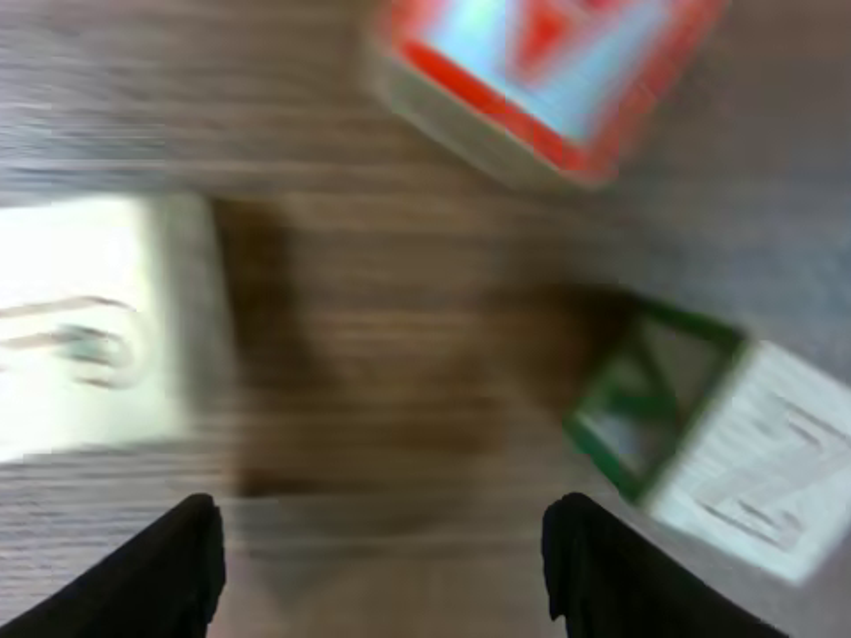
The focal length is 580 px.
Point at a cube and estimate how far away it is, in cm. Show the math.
Location: (749, 451)
Opposite edges: (681, 530), (786, 351)
Size in the image = sqrt((786 - 681)^2 + (530 - 351)^2) = 208 px
Actual size ≈ 2.9 cm
Distance = focal length * actual size / size in the image = 580 * 2.9 / 208 = 8.1 cm
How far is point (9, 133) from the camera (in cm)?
9.1
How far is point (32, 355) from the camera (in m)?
0.068
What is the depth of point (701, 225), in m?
0.104
